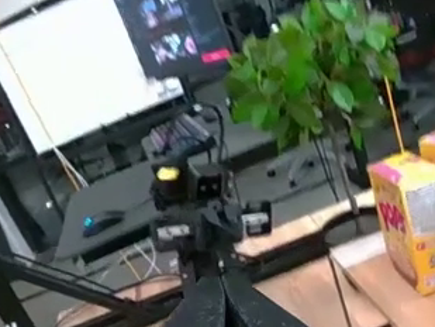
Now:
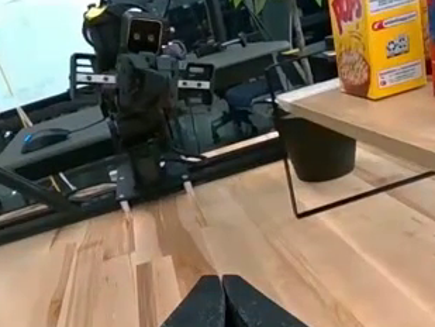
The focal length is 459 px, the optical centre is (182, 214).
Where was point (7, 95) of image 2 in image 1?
[44, 136]
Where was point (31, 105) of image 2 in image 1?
[67, 143]
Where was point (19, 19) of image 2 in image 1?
[49, 64]
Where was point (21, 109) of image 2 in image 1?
[59, 150]
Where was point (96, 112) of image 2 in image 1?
[143, 182]
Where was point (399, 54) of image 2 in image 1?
out of view
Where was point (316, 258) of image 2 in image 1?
out of view
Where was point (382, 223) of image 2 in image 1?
out of view
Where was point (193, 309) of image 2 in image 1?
on the gripper
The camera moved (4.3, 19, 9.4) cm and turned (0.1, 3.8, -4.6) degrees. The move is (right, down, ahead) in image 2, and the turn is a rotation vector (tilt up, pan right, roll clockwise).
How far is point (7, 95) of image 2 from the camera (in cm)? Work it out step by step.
Match in image 1: (44, 136)
Lens distortion: small
Without the rotation = (44, 136) rotated by (-0.1, -3.8, 4.6) degrees = (17, 123)
Disparity in y = 123 - 95 = 28 px
Pixels from centre = 123 - 214 = -91 px
Depth = (focal length * move down - pixels from centre * move ahead) / disparity = (459 * 19 - (-91) * 9.4) / 28 = (8721 - (-855.4)) / 28 = 9576.4 / 28 = 342.0 cm
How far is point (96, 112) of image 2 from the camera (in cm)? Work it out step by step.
Match in image 1: (143, 182)
Lens distortion: small
Without the rotation = (143, 182) rotated by (-0.1, -3.8, 4.6) degrees = (115, 178)
Disparity in y = 178 - 112 = 66 px
Pixels from centre = 178 - 214 = -36 px
Depth = (focal length * move down - pixels from centre * move ahead) / disparity = (459 * 19 - (-36) * 9.4) / 66 = (8721 - (-338.4)) / 66 = 9059.4 / 66 = 137.3 cm
